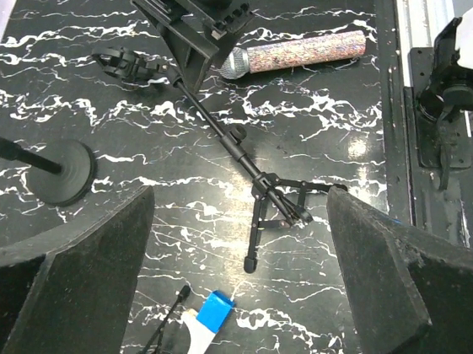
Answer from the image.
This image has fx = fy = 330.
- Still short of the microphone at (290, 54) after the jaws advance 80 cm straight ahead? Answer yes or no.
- No.
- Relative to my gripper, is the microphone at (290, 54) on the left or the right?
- Right, judging by the image.
